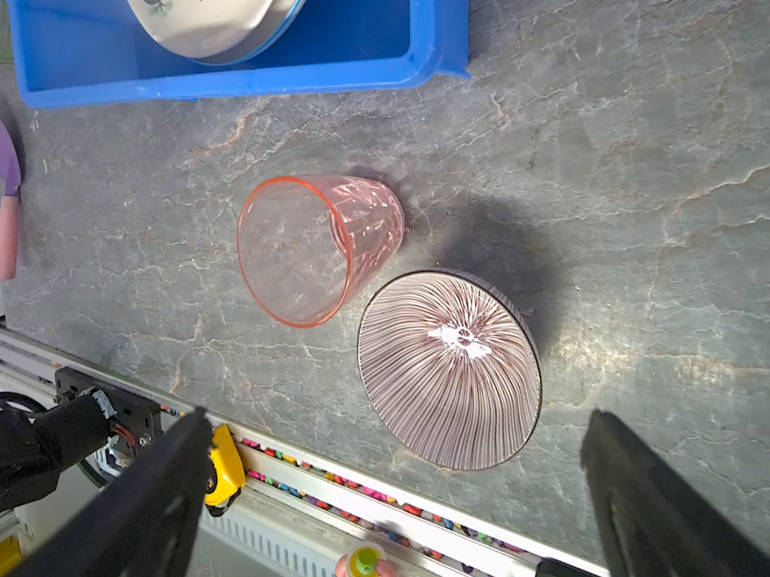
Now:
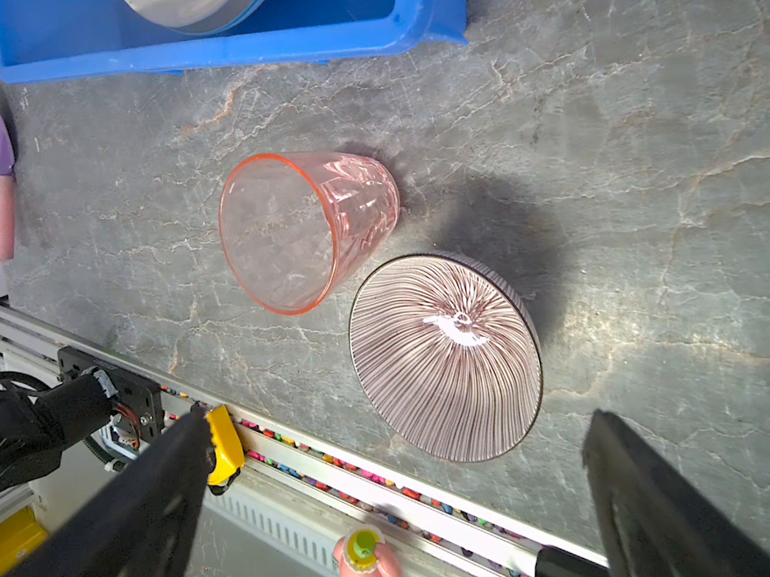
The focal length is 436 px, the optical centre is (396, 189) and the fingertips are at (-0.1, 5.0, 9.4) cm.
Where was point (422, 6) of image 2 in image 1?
[434, 47]
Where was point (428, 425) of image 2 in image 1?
[432, 436]
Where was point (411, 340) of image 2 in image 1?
[416, 354]
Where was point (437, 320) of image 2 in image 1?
[440, 335]
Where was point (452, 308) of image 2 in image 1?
[454, 323]
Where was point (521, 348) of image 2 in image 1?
[521, 362]
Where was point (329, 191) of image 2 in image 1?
[342, 212]
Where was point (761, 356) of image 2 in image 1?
[741, 366]
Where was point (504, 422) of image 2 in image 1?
[505, 432]
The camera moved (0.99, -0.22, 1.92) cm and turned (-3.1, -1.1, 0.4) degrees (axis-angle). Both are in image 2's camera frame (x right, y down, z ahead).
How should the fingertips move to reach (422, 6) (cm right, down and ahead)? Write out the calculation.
Same point in image 1: (434, 47)
Lens distortion: small
Corrected for the turn = (434, 47) rotated by (3.1, 1.1, -0.4) degrees = (442, 20)
Shift in x = 442 - 422 = 20 px
Pixels from centre = 442 - 396 = 46 px
Depth = (focal length × move right - pixels from centre × move ahead) / shift = (436 × 0.99 - 46 × 1.92) / 20 = (431.64 - 88.32) / 20 = 343.32 / 20 = 17.2 cm
Right of the camera ≈ 1.0 cm
Down from the camera ≈ -6.8 cm
Offset = (right, down, depth) - fingertips = (1.0, -6.8, 17.2) - (-0.1, 5.0, 9.4) = (1.1, -11.8, 7.8) cm
Between the fingers? no
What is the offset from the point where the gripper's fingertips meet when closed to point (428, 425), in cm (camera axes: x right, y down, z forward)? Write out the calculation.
Same point in image 1: (432, 436)
Lens distortion: small
Corrected for the turn = (432, 436) rotated by (3.1, 1.1, -0.4) degrees = (441, 406)
Shift in y = 406 - 425 = -19 px
Pixels from centre = 406 - 189 = 217 px
Depth = (focal length × move down - pixels from centre × move ahead) / shift = (436 × (-0.22) - 217 × 1.92) / (-19) = (-95.92 - 416.64) / (-19) = -512.56 / (-19) = 27.0 cm
Right of the camera ≈ 2.0 cm
Down from the camera ≈ 13.7 cm
Offset = (right, down, depth) - fingertips = (2.0, 13.7, 27.0) - (-0.1, 5.0, 9.4) = (2.1, 8.7, 17.6) cm
Between the fingers? no
